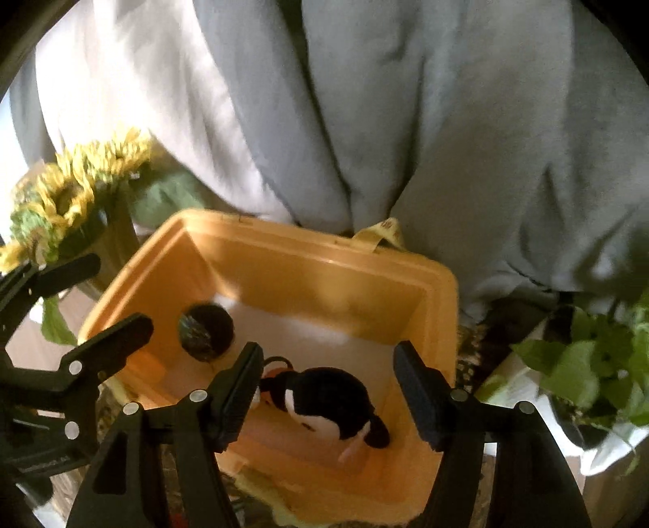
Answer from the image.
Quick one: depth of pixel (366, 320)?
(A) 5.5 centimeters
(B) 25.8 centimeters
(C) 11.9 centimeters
(B) 25.8 centimeters
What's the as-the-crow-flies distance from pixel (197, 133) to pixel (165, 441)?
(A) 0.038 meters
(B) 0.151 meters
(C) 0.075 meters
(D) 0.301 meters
(D) 0.301 meters
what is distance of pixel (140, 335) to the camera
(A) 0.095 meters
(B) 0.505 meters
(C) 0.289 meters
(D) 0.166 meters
(A) 0.095 meters
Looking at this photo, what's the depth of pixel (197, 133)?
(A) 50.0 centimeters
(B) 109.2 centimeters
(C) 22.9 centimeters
(C) 22.9 centimeters
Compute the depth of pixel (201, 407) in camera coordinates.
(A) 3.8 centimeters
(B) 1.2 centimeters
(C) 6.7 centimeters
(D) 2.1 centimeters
(C) 6.7 centimeters
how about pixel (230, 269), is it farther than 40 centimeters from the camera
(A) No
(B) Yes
(A) No
